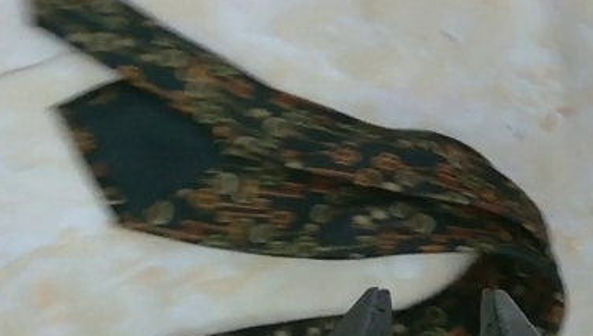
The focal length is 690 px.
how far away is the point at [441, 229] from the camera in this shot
I'd say 11.0 inches.
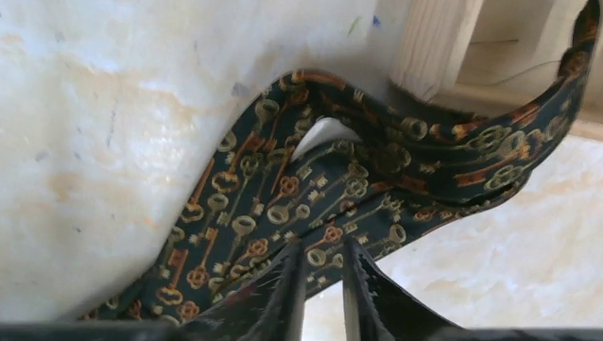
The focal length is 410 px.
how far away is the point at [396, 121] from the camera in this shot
I'd say 5.6 inches.
